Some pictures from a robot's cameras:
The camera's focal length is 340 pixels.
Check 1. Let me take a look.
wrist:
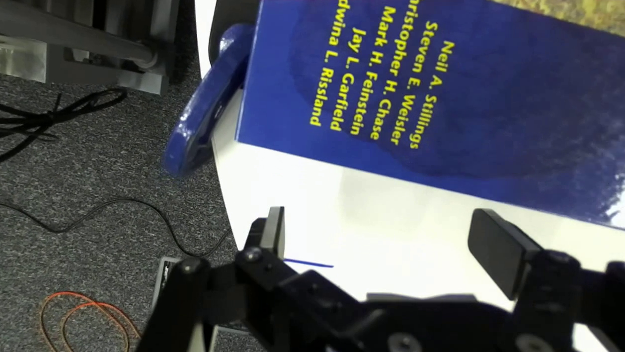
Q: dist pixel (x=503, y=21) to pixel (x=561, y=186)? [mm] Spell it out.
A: seventy-four millimetres
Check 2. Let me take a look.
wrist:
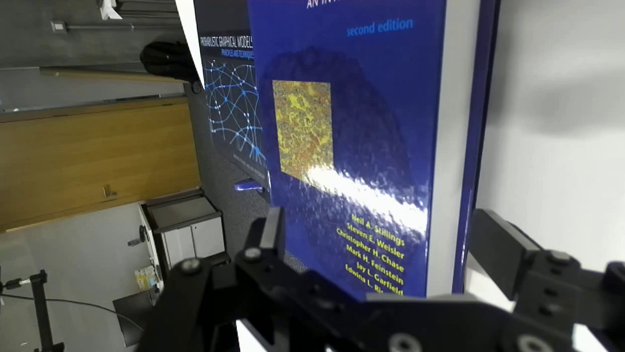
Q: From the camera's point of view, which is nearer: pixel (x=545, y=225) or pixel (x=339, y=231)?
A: pixel (x=545, y=225)
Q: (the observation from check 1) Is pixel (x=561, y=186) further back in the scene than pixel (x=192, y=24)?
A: no
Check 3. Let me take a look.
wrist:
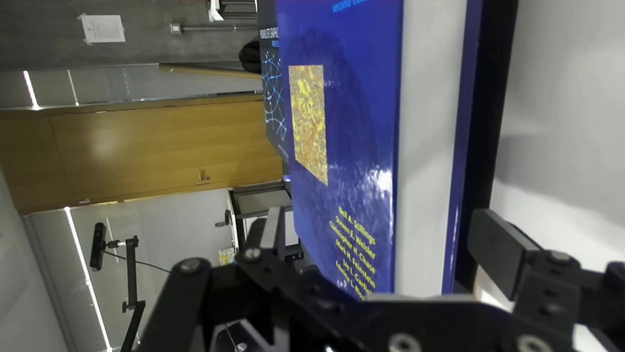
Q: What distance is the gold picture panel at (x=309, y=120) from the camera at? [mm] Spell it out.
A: two hundred thirty-two millimetres
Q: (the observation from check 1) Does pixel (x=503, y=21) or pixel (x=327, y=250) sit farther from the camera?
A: pixel (x=327, y=250)
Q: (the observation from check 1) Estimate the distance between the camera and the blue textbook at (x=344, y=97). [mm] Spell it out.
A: one hundred thirty-six millimetres
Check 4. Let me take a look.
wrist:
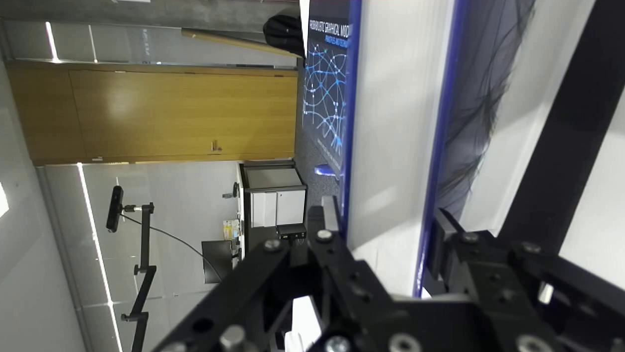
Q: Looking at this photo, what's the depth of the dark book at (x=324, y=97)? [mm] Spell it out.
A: four hundred thirty-eight millimetres
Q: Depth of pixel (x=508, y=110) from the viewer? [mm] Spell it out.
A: one hundred eighty-nine millimetres
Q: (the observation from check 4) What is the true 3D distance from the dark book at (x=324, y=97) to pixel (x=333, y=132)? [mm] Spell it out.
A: fifty-seven millimetres
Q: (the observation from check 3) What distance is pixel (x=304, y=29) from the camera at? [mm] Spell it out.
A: two hundred thirteen millimetres
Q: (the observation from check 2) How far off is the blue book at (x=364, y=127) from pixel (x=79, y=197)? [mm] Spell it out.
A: three thousand nine hundred ninety-one millimetres
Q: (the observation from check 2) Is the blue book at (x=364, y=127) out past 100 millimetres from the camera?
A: yes
